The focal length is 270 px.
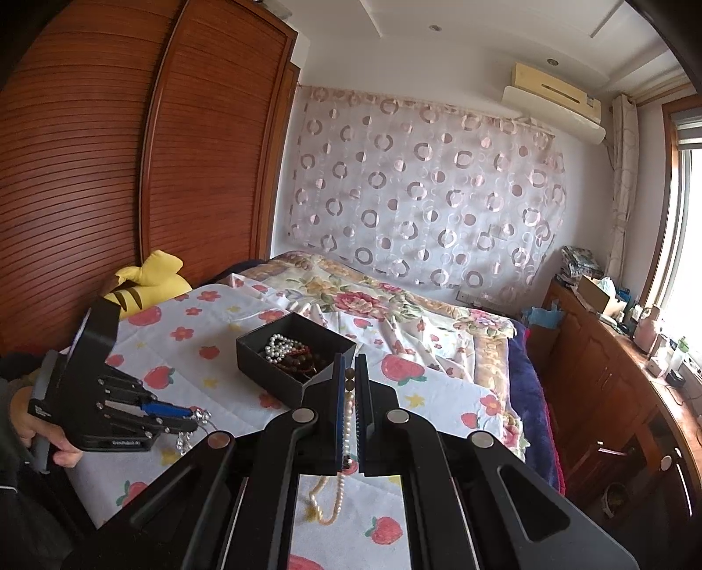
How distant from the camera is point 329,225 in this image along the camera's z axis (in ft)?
7.383

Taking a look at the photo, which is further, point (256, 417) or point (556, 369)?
point (556, 369)

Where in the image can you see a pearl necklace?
(340, 478)

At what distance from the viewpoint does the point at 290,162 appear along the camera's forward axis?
2.158m

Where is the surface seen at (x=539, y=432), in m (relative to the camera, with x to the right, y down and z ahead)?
(0.602, 0.436, 0.621)

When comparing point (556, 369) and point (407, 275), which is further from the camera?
point (407, 275)

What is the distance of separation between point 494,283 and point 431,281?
0.519 meters

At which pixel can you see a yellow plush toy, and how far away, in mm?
[145, 280], 653 mm

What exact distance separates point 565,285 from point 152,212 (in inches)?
98.05

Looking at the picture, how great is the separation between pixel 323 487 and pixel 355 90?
2428mm

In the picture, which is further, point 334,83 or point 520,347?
point 334,83

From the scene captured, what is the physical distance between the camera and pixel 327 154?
203.2 centimetres

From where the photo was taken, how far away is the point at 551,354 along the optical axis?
4.703 feet

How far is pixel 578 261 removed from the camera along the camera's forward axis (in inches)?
57.07

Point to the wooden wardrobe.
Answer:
[131, 153]

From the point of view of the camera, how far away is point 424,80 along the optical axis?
156.4 cm

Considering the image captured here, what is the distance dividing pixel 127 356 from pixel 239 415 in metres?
0.231

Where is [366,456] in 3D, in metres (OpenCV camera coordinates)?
(0.005, 0.046, 0.068)

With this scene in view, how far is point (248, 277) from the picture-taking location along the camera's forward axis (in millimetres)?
1196

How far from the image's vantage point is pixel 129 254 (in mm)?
740
